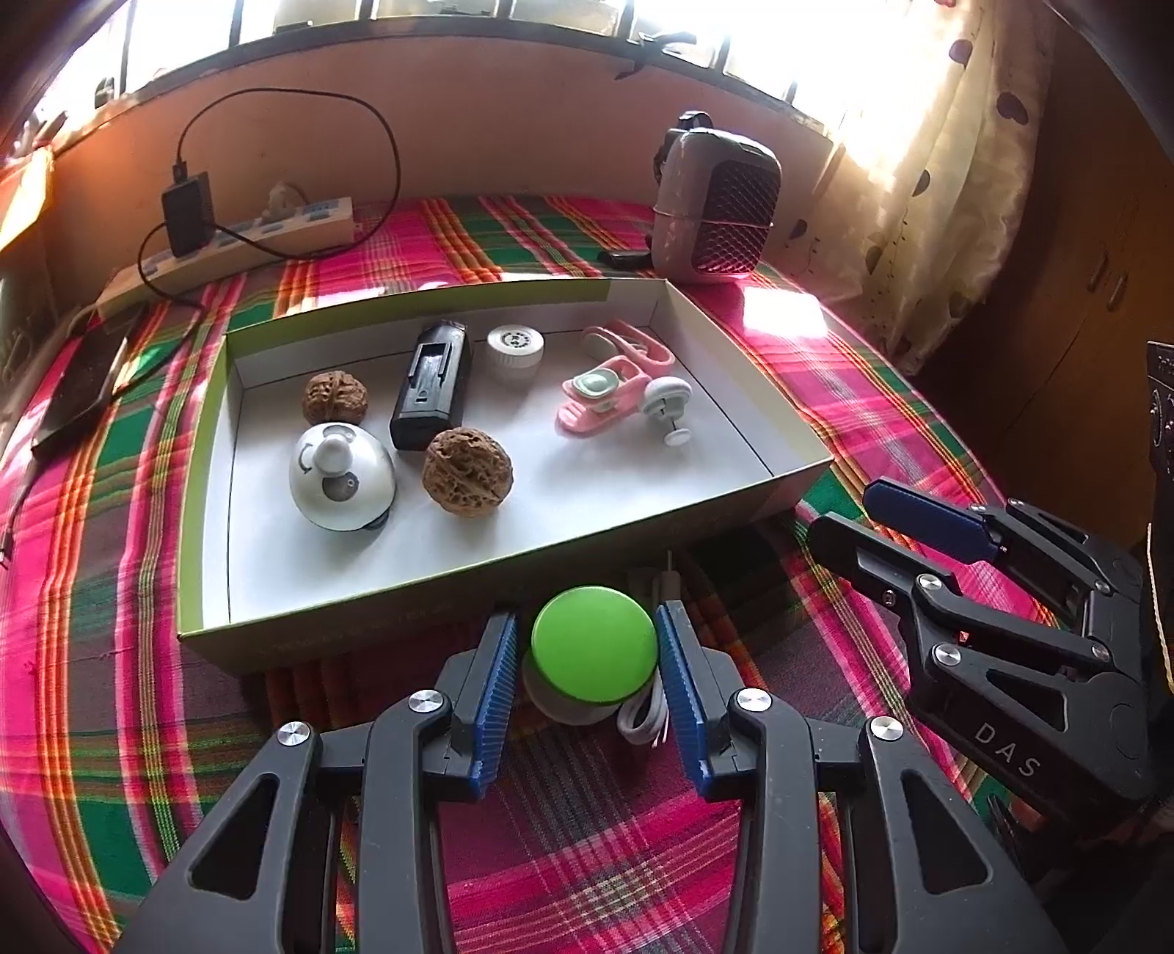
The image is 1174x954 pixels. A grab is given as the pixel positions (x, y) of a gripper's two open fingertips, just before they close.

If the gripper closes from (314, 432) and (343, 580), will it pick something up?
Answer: Yes

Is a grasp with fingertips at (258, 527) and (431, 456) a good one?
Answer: No

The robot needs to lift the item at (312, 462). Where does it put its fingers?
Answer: [[310, 423], [393, 583]]

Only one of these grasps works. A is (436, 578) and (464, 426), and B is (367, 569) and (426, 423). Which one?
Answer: A

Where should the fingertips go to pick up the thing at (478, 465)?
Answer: [[412, 475], [531, 509]]

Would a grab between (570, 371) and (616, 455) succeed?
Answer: Yes

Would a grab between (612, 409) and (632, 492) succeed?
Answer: No

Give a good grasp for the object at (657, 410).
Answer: [[524, 417], [698, 408]]

